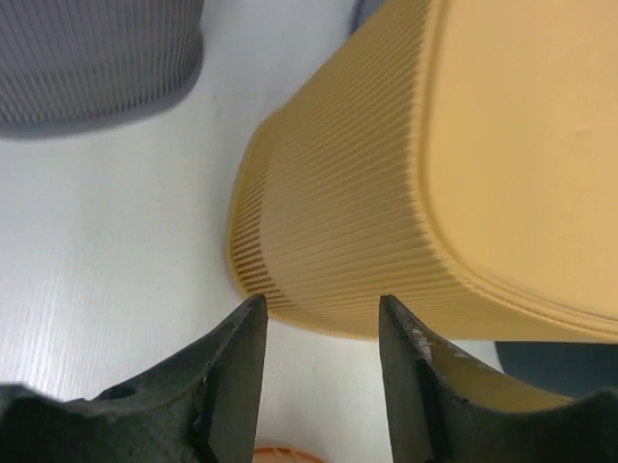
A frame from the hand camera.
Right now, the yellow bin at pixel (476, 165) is 0.096 metres from the gripper tips.
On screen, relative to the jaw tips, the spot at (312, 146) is higher.
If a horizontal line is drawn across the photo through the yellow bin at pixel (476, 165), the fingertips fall below it.
